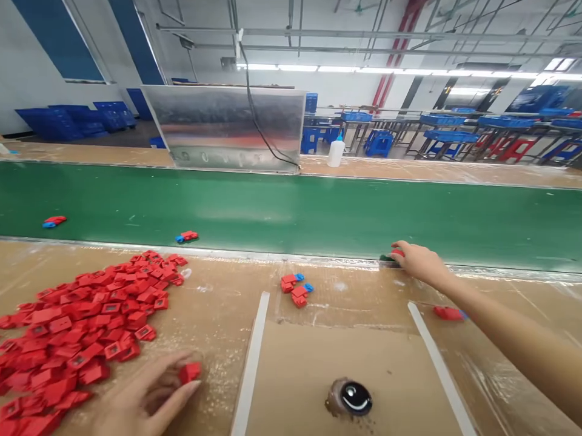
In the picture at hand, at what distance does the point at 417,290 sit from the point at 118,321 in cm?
53.4

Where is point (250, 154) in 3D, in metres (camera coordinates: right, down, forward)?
(-0.184, -0.377, 0.876)

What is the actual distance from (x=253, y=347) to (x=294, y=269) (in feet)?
0.615

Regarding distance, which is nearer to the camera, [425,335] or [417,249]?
[425,335]

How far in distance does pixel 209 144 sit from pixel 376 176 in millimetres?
792

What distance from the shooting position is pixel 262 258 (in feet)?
1.463

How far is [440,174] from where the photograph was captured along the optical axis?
102.1 centimetres

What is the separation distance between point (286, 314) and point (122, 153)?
55.97 inches

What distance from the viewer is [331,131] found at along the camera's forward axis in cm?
441.6

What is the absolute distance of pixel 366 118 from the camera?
286.3cm

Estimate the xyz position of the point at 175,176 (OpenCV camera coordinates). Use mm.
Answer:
(-537, -253, 880)

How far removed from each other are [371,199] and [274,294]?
662 mm

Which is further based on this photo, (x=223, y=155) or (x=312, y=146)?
(x=312, y=146)

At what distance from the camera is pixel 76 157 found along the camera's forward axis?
0.947 metres

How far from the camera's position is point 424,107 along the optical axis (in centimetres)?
840.2

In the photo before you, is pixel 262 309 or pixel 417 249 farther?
pixel 417 249

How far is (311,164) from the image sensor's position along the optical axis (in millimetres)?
1055

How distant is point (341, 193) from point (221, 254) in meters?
0.613

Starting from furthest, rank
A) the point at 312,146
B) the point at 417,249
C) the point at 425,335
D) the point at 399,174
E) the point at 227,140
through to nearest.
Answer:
the point at 312,146 > the point at 399,174 > the point at 227,140 > the point at 417,249 > the point at 425,335

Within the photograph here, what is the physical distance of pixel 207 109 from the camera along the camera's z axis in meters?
0.725

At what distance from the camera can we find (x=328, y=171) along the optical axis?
3.217ft

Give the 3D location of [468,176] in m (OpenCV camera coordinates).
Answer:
(0.909, -0.280, 1.047)

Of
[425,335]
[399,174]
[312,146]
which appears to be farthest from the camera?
[312,146]
